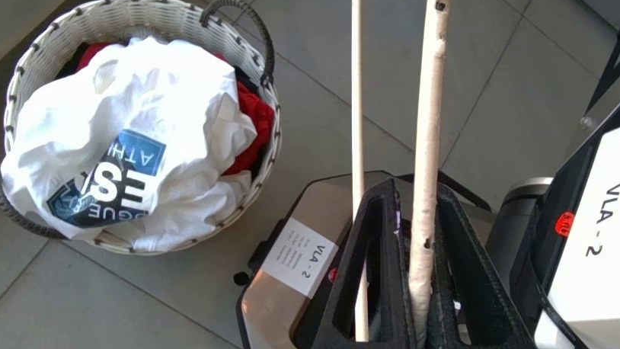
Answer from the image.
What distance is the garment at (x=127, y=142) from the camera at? around 0.630 m
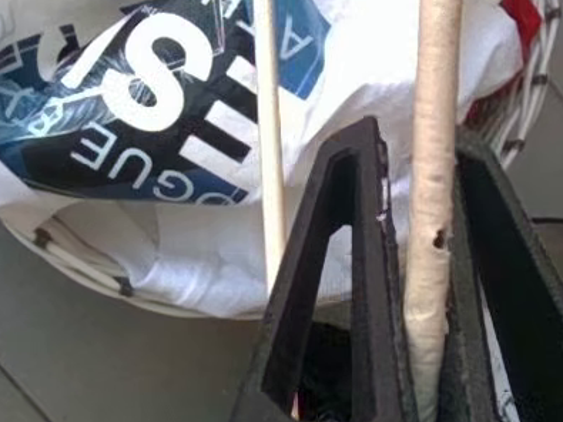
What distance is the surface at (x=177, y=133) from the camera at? around 0.365 m
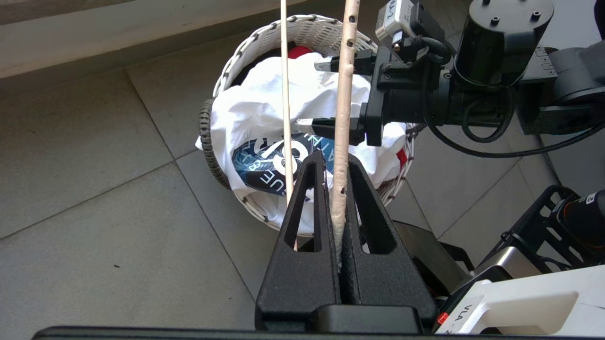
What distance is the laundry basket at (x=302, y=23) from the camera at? around 0.517 m
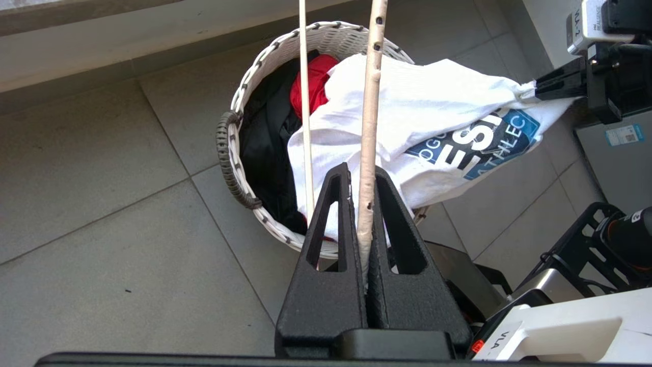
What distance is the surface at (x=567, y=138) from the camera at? around 1.356 m
